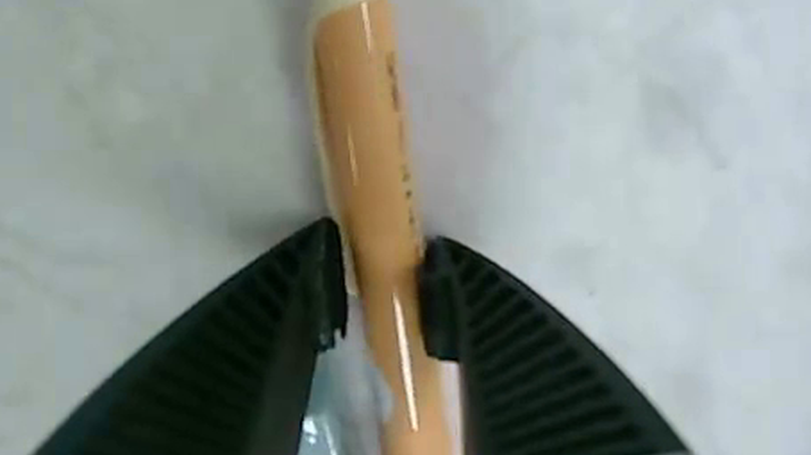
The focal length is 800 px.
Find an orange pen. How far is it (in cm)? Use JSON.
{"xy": [363, 104], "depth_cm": 11.1}
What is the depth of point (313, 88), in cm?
11.3
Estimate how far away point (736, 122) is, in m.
0.117
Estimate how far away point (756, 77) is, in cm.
11.4
